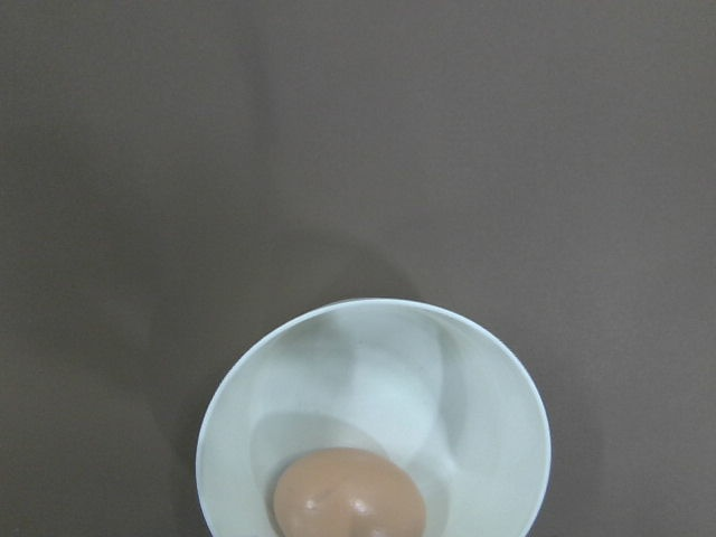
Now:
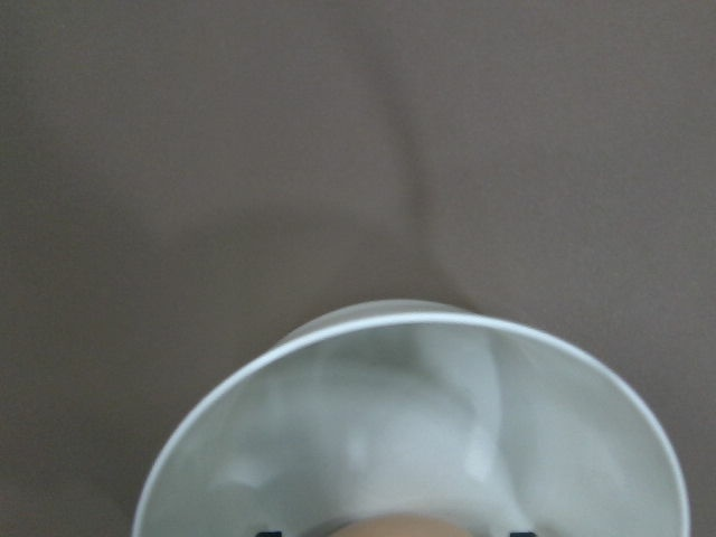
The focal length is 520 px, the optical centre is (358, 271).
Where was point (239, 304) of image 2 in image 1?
[263, 320]
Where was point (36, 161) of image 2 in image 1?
[138, 213]
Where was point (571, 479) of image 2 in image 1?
[477, 457]
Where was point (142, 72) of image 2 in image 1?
[218, 163]
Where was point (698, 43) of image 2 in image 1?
[575, 178]
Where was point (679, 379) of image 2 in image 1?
[557, 396]
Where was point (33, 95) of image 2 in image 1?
[143, 171]
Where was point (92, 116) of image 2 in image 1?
[181, 188]
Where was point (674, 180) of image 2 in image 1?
[556, 262]
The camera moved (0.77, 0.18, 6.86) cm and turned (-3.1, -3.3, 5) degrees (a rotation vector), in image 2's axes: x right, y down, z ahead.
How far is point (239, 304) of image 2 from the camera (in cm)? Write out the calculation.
In image 1: (263, 320)
Lens distortion: small
With the camera's turn undone = (263, 320) rotated by (3.1, 3.3, -5) degrees = (297, 298)
Shift in x = 297 − 239 = 58 px
Pixels from centre = 297 − 358 = -61 px
Depth = (focal length × move right − pixels from centre × move ahead) / shift = (520 × 0.77 − (-61) × 6.86) / 58 = (400.4 − (-418.46)) / 58 = 818.86 / 58 = 14.1 cm
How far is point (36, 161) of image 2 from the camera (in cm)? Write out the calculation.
In image 1: (138, 213)
Lens distortion: small
With the camera's turn undone = (138, 213) rotated by (3.1, 3.3, -5) degrees = (166, 204)
Shift in x = 166 − 36 = 130 px
Pixels from centre = 166 − 358 = -192 px
Depth = (focal length × move right − pixels from centre × move ahead) / shift = (520 × 0.77 − (-192) × 6.86) / 130 = (400.4 − (-1317.12)) / 130 = 1717.52 / 130 = 13.2 cm
